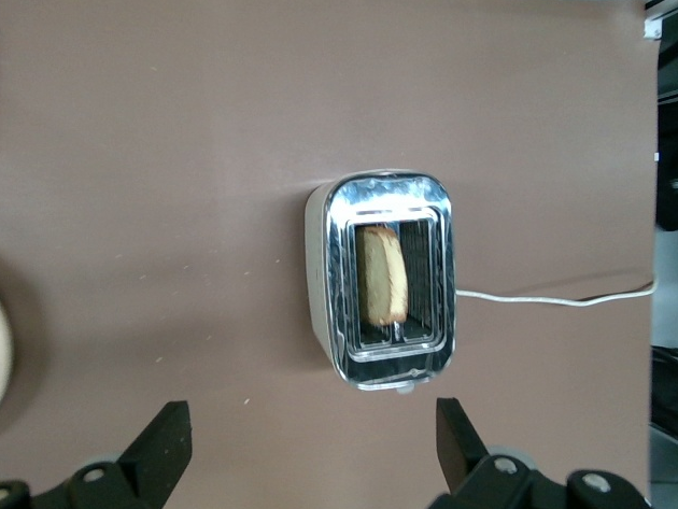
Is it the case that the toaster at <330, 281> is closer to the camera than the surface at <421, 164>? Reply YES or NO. YES
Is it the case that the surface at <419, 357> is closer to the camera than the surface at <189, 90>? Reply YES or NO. YES
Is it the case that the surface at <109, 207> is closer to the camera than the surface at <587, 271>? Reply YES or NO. YES
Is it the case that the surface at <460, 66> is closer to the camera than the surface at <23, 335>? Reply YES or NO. NO
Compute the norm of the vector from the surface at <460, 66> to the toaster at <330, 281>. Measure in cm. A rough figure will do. 43 cm
